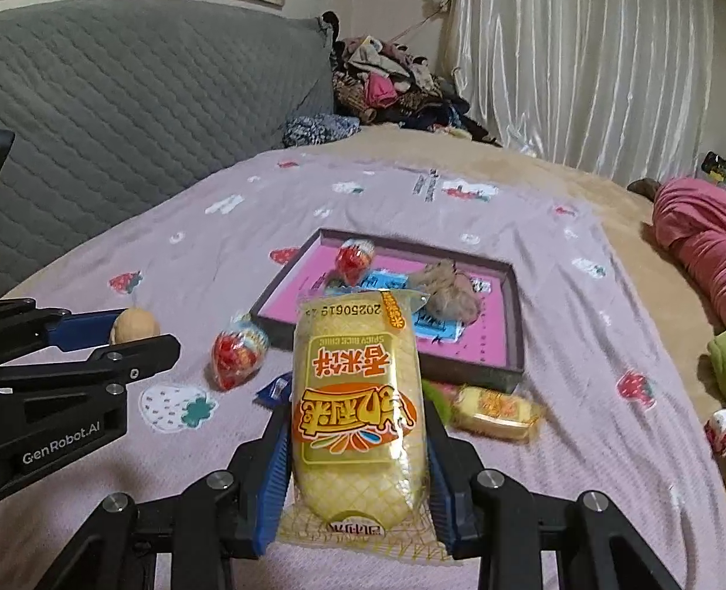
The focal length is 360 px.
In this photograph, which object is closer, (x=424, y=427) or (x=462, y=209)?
(x=424, y=427)

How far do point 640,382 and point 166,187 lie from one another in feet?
3.384

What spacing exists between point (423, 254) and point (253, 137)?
874 millimetres

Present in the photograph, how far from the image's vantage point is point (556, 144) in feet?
7.115

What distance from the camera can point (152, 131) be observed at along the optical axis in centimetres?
70.9

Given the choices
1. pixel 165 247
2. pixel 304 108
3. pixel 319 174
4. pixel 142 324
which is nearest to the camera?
pixel 142 324

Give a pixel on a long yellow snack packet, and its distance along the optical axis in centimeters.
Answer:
(358, 407), 9.6 centimeters

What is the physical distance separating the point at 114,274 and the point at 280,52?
118.2 cm

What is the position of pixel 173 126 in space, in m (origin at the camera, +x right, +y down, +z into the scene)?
(-0.491, -0.450, 0.774)

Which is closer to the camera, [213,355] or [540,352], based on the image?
[213,355]

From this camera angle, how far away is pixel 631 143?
2.001m

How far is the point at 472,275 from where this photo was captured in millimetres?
522

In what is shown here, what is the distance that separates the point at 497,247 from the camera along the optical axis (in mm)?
585

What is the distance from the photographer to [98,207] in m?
0.605

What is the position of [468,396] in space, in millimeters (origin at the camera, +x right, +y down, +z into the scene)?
(97, 92, 311)

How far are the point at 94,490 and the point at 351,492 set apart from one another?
28.1 cm

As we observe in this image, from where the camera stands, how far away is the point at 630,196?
1194 mm

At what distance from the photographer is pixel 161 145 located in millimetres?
750
